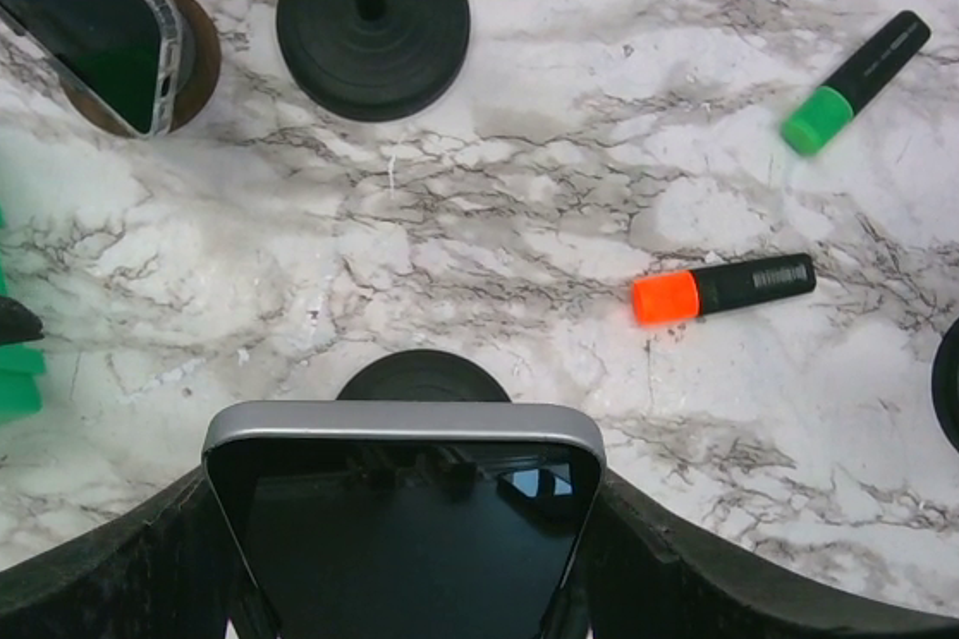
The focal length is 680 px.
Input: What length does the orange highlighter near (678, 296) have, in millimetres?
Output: 108 millimeters
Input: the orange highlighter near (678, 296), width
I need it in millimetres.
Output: 26 millimeters
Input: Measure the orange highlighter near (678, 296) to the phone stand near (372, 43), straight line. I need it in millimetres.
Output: 223 millimeters
